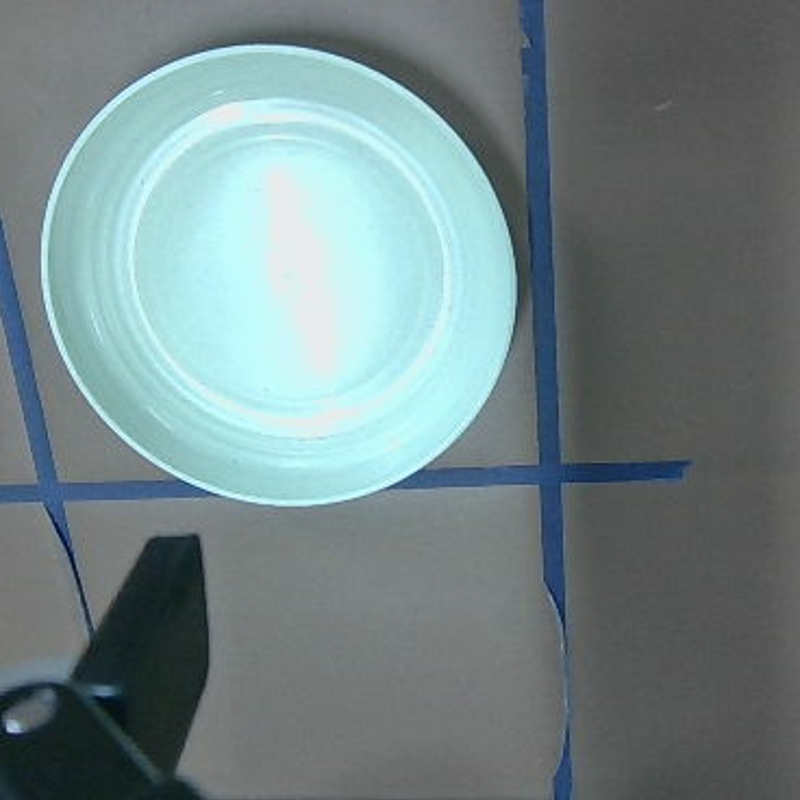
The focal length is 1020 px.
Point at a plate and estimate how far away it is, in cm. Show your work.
Pixel: (279, 281)
Edge pixels: (108, 104), (447, 444)
Span in the image = √((447 - 108)² + (444 - 104)²) = 480 px
True span ≈ 19.6 cm
Distance from the camera = focal length × true span / span in the image = 1020 × 19.6 / 480 = 41.6 cm
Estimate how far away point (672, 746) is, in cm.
50.9
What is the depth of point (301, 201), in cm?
42.3
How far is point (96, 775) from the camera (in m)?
0.087
